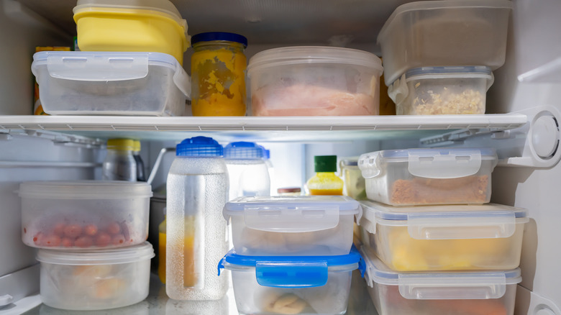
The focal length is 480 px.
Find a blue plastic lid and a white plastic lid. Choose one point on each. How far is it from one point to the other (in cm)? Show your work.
Blue plastic lid: pixel (293, 268), depth ≈ 59.2 cm
White plastic lid: pixel (445, 220), depth ≈ 58.3 cm
Difference across the image ≈ 19.6 cm
Depth difference = 59.2 - 58.3 = 0.9 cm
Distance = sqrt(difference across the image^2 + depth difference^2) = sqrt(19.6^2 + 0.9^2) = 19.6 cm
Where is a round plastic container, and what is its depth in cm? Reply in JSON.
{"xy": [313, 82], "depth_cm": 63.7}
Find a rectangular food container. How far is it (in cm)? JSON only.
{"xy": [444, 236], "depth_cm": 58.2}
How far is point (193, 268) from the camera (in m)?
0.677
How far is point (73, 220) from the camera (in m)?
0.657
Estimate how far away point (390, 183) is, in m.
0.624
